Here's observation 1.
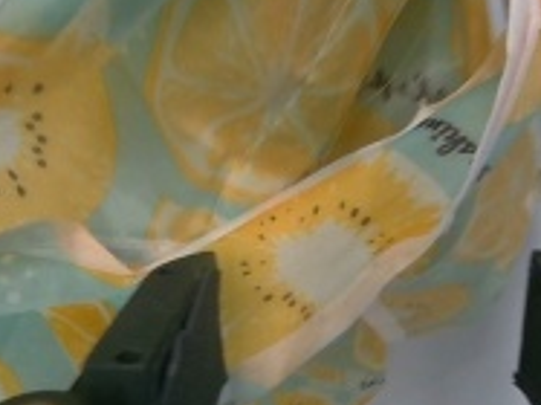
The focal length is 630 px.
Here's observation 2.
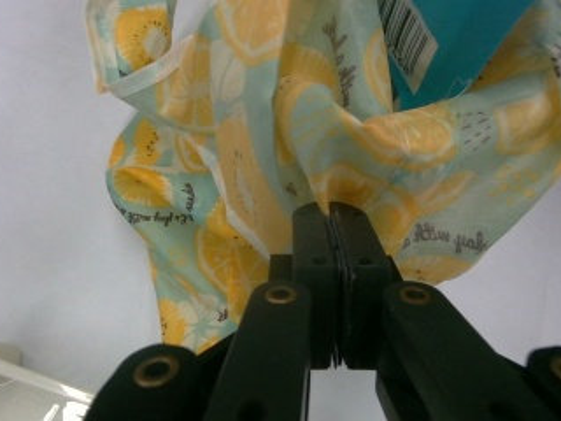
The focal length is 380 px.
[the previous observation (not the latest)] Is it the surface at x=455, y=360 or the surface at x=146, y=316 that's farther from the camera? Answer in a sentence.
That would be the surface at x=455, y=360.
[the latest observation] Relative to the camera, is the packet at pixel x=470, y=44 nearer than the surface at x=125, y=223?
Yes
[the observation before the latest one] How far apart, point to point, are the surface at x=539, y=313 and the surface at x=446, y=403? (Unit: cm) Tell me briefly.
roughly 23 cm
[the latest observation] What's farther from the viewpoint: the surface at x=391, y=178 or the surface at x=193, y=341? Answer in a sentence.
The surface at x=193, y=341 is deeper.
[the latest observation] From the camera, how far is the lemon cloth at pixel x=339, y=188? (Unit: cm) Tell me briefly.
Somewhere near 11 cm.
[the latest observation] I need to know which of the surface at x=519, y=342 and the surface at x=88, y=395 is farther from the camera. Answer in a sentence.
The surface at x=519, y=342 is more distant.
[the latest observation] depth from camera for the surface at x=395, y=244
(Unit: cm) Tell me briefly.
12 cm, roughly.
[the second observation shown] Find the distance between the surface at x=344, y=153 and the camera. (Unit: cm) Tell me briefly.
Looks like 10 cm.
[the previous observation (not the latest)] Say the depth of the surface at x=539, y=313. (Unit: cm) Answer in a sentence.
The camera is 9 cm from the surface at x=539, y=313.
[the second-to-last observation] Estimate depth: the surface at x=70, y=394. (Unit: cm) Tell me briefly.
Roughly 7 cm.
